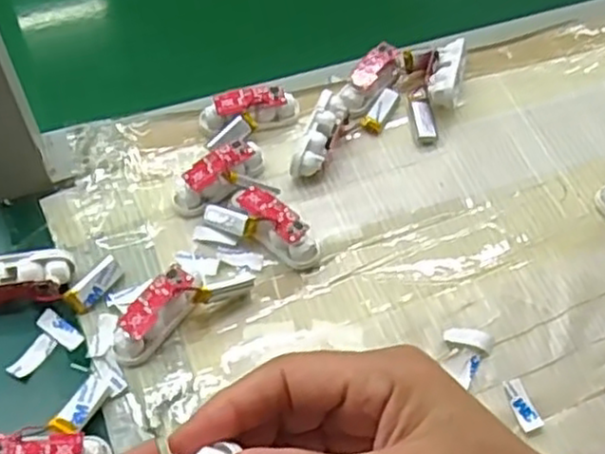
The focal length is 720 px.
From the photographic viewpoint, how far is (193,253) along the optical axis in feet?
1.327

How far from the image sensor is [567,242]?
42.1 cm

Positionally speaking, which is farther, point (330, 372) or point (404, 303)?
point (404, 303)

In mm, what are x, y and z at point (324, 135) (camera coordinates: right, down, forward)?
(13, -55, 435)

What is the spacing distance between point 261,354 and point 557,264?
6.91 inches

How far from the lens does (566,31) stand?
1.721 ft

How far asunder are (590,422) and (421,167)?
173 millimetres

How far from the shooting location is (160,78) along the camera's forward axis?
1568mm

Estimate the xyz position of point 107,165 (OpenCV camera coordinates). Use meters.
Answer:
(-0.118, -0.037, 0.434)

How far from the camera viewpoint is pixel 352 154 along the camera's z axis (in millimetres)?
453

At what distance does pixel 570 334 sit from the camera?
0.389 m

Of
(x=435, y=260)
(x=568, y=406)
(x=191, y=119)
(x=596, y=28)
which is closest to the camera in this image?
(x=568, y=406)

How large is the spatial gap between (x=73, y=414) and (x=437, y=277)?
204 mm

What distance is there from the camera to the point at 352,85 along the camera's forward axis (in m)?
0.458

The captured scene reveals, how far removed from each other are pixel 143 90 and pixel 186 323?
4.230 ft

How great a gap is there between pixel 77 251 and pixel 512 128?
0.281m

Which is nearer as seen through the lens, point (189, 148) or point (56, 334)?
point (56, 334)

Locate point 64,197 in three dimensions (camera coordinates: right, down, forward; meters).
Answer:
(-0.141, -0.018, 0.424)

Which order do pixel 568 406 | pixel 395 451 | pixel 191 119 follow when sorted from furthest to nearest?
pixel 191 119 > pixel 568 406 > pixel 395 451

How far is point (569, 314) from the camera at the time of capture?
1.296ft

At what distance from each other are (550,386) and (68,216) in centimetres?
28.0

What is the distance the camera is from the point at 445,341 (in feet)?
1.254

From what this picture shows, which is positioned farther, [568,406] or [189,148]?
[189,148]
